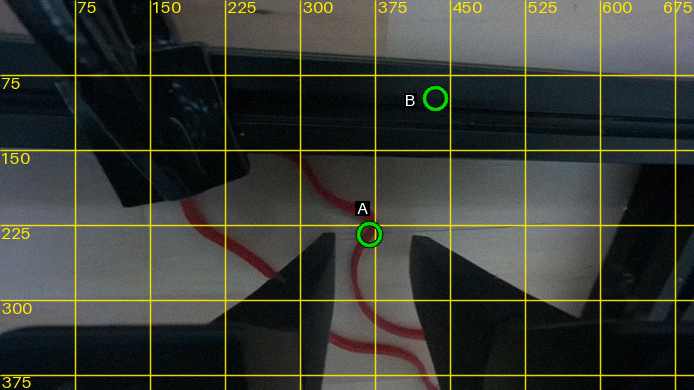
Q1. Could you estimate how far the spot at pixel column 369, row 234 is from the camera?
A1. 109 mm

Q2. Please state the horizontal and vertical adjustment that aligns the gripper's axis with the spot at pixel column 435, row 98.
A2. 8 mm right and 49 mm up

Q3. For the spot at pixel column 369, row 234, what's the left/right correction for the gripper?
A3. 3 mm left

